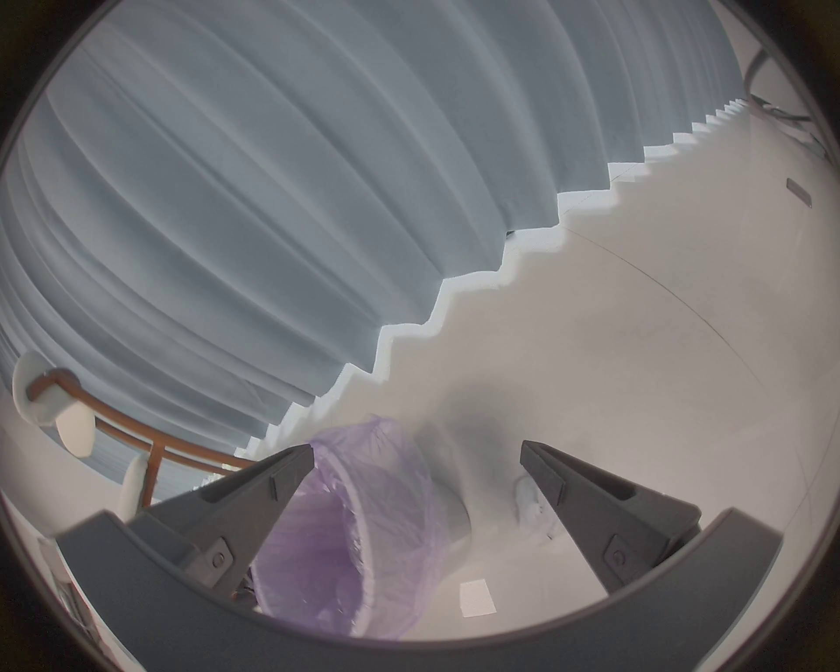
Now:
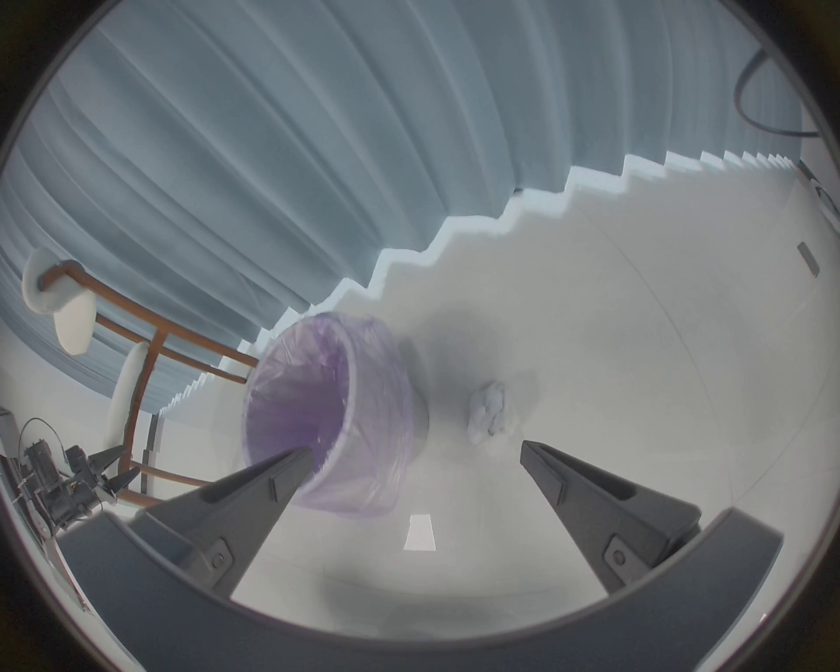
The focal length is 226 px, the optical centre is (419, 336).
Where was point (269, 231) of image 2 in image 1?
[258, 327]
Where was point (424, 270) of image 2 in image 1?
[430, 341]
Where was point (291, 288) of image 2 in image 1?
[291, 384]
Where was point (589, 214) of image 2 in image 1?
[590, 238]
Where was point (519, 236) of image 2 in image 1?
[525, 283]
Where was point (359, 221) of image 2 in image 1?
[351, 302]
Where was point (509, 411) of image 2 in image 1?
hidden
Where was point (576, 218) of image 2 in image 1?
[579, 247]
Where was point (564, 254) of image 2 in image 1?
[579, 291]
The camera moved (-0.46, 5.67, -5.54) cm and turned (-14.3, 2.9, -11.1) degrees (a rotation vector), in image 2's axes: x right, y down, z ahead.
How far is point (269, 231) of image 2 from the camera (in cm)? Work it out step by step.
Same point in image 1: (258, 327)
Lens distortion: too large to triangulate
Estimated depth ≈ 46.5 cm
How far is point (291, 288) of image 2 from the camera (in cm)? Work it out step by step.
Same point in image 1: (291, 384)
Lens distortion: too large to triangulate
Estimated depth ≈ 61.0 cm
